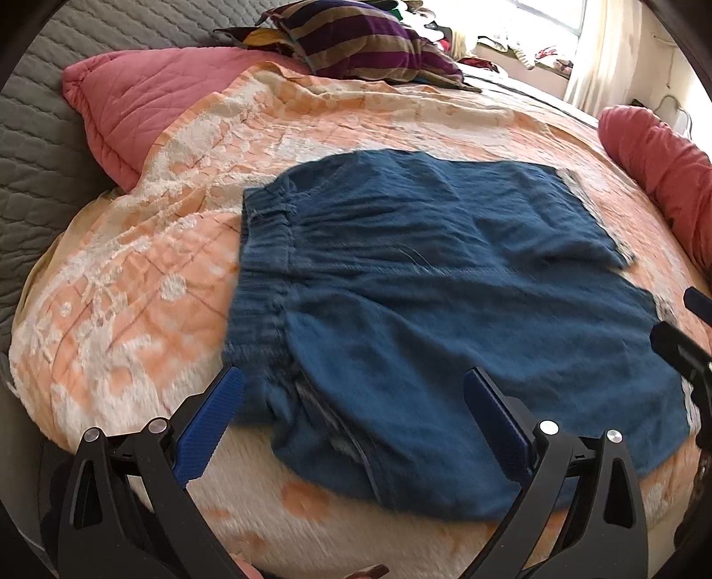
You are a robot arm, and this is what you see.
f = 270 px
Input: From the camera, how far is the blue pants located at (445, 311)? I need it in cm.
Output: 17.4
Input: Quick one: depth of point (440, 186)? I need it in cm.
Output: 24.4
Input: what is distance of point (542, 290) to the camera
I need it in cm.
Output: 18.0
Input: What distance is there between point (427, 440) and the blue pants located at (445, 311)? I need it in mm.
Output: 87
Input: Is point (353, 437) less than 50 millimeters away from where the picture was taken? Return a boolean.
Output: false
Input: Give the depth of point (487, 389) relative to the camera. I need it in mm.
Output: 86
